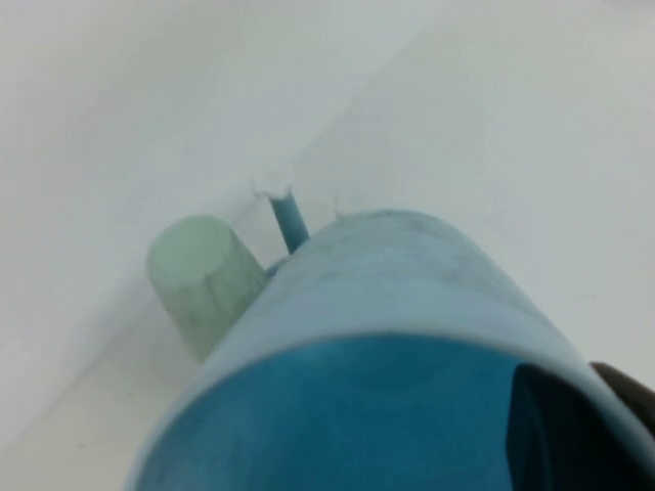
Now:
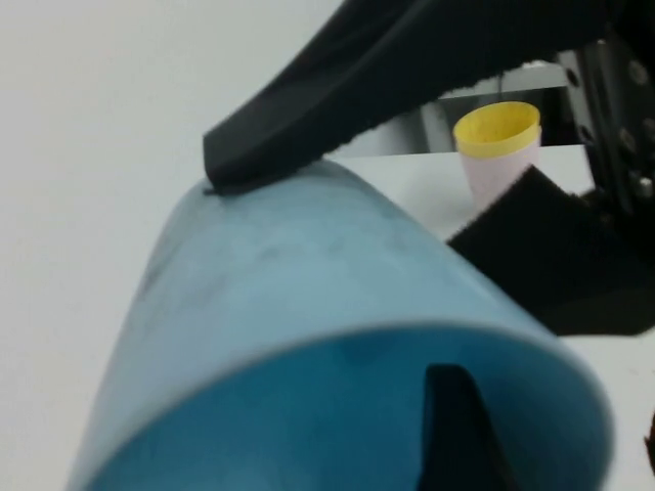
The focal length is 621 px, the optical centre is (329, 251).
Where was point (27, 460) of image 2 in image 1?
[288, 114]
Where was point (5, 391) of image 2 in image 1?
[286, 47]
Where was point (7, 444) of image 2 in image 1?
[279, 94]
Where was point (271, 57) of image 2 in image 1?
out of view
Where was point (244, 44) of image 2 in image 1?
out of view
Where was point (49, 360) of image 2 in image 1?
[317, 32]
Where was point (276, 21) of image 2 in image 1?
out of view
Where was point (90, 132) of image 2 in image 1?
out of view
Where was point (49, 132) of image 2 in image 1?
out of view
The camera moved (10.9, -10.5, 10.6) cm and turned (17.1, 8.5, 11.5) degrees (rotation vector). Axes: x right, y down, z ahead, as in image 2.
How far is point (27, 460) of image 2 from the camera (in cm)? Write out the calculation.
Match in image 1: (288, 114)
Lens distortion: small
Corrected for the turn = (288, 114) rotated by (-17.1, -8.5, -11.5) degrees = (187, 320)
Shift in x = 187 - 27 = 160 px
Pixels from centre = 187 - 329 = -142 px
Depth = (focal length × move right - pixels from centre × move ahead) / shift = (621 × 10.9 - (-142) × 10.6) / 160 = (6768.9 - (-1505.2)) / 160 = 8274.1 / 160 = 51.7 cm
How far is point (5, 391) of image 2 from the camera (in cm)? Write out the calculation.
Match in image 1: (286, 47)
Lens distortion: small
Corrected for the turn = (286, 47) rotated by (-17.1, -8.5, -11.5) degrees = (175, 257)
Shift in x = 175 - 5 = 170 px
Pixels from centre = 175 - 329 = -154 px
Depth = (focal length × move right - pixels from centre × move ahead) / shift = (621 × 10.9 - (-154) × 10.6) / 170 = (6768.9 - (-1632.4)) / 170 = 8401.3 / 170 = 49.4 cm
